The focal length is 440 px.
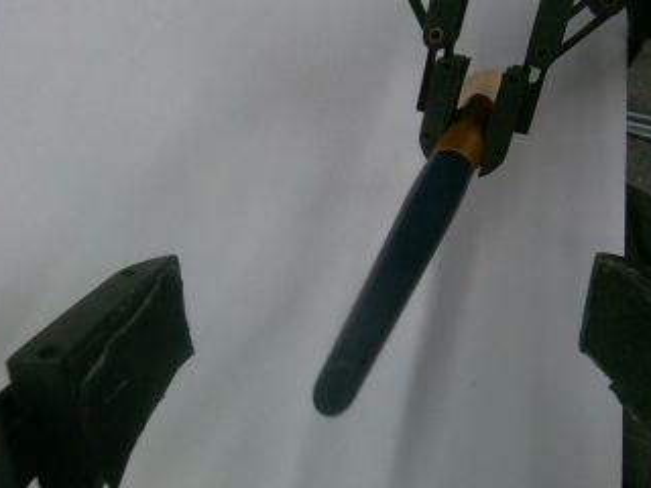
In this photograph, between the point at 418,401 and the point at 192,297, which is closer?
the point at 418,401

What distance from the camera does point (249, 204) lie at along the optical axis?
0.248 meters

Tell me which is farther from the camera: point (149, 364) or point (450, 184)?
point (450, 184)

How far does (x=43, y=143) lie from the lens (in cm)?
27.0

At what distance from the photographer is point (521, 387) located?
19.8cm

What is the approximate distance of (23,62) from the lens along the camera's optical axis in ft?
1.006

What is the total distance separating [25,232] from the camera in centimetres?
23.8

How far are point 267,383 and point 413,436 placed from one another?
0.068m

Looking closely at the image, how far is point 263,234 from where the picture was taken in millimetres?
238

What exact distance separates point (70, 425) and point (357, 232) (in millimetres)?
189

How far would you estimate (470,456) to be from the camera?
0.184 m

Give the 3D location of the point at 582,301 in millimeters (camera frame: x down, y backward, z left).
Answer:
(30, -220, -131)

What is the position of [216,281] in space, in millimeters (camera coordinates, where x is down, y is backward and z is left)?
(19, -224, 55)

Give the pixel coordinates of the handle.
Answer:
[399,261]

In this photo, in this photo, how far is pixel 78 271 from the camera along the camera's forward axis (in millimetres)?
227

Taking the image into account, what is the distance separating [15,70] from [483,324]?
33.9 cm

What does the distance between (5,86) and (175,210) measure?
16.2cm

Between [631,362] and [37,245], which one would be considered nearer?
[631,362]
